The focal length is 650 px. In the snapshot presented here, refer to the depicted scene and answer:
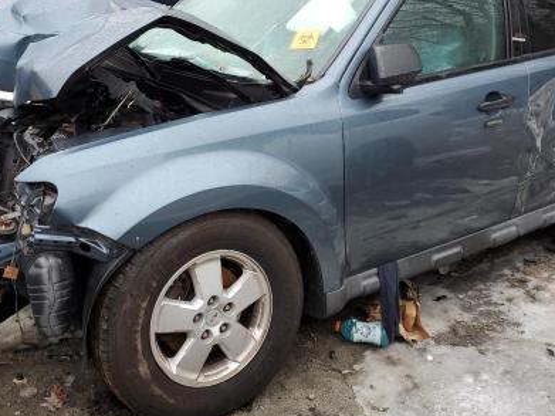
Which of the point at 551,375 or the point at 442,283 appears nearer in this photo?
the point at 551,375

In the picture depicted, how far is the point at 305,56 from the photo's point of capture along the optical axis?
108 inches

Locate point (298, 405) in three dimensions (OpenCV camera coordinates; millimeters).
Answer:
(85, 798, 2716)

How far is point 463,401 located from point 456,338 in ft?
1.58

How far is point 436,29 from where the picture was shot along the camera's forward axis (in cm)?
295

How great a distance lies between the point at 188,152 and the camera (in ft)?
7.53

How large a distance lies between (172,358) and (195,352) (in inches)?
3.3

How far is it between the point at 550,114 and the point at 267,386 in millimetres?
1938

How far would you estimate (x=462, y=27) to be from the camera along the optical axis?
3038 millimetres

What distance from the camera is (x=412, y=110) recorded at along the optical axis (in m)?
2.76

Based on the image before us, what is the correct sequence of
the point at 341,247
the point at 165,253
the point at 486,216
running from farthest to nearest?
1. the point at 486,216
2. the point at 341,247
3. the point at 165,253

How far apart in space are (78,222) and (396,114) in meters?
1.37

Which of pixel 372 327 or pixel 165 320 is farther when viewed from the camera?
pixel 372 327

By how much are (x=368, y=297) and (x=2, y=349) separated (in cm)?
179

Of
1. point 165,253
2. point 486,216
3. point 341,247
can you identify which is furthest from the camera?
point 486,216

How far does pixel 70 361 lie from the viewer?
116 inches

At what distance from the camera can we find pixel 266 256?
2.48m

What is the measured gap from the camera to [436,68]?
2930 millimetres

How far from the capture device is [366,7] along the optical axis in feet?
8.98

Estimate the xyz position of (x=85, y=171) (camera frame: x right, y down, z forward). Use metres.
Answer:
(-0.64, -0.12, 2.15)

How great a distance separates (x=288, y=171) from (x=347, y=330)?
1.02 m

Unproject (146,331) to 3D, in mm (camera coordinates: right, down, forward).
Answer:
(-456, 428, 2298)

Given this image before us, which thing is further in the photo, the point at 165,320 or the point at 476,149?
the point at 476,149
